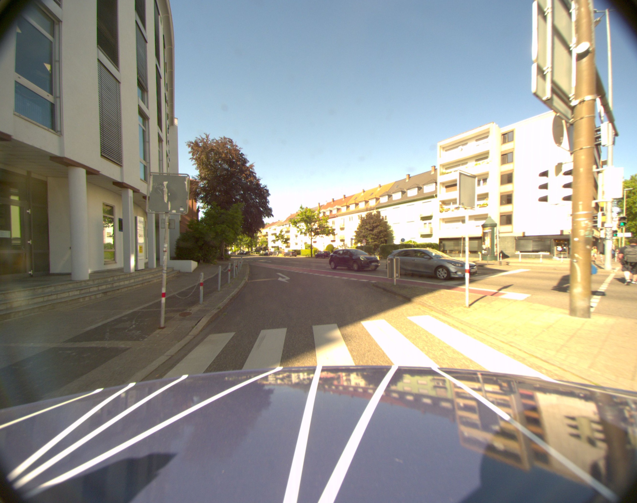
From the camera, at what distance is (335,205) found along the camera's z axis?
65.1 meters

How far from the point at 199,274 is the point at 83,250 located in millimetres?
7850

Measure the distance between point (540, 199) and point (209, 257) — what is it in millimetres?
40132

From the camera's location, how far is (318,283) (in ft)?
35.7

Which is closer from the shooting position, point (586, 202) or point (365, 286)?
point (586, 202)

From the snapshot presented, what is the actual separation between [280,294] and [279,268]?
11765mm

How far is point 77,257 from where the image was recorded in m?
6.82

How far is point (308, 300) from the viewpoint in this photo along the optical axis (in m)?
7.48

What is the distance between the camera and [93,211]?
30.1 ft

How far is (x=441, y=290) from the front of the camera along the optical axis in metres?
8.12

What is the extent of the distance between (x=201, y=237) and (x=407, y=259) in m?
18.5

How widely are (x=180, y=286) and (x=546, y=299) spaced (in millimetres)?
13173

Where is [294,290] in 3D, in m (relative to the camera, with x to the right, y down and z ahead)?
(-1.07, 1.52, 9.41)

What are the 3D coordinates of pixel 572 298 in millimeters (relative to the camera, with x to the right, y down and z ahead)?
(4962, 874, 4382)

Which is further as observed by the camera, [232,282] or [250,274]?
[250,274]

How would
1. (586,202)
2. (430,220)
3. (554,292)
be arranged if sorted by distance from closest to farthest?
1. (586,202)
2. (554,292)
3. (430,220)

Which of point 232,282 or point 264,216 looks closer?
point 232,282

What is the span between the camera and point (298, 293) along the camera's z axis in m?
8.69

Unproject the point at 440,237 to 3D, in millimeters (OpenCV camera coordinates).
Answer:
(19077, -2544, 35421)

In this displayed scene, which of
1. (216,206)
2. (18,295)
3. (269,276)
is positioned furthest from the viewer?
(216,206)

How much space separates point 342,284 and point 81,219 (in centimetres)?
925

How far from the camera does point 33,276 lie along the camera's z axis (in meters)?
7.76

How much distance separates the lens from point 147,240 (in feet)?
37.4
